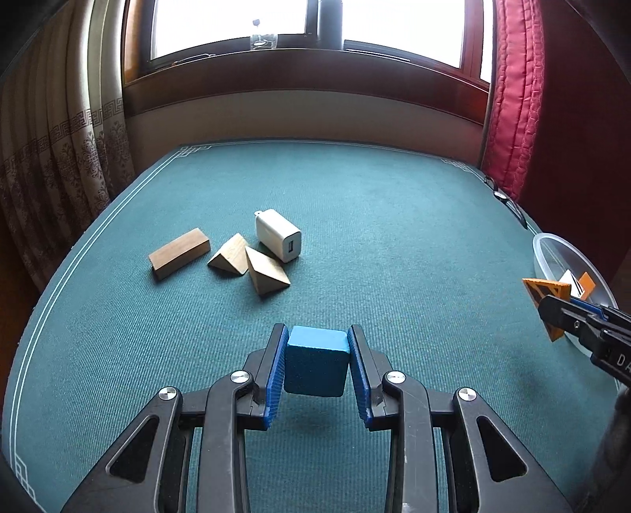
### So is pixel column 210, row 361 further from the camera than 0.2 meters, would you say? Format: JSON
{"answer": false}

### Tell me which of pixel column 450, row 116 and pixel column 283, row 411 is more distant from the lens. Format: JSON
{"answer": "pixel column 450, row 116"}

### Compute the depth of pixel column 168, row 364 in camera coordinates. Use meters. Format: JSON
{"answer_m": 0.136}

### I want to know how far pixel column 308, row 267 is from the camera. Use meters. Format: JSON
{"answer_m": 0.213}

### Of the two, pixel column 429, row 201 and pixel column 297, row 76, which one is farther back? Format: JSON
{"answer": "pixel column 297, row 76"}

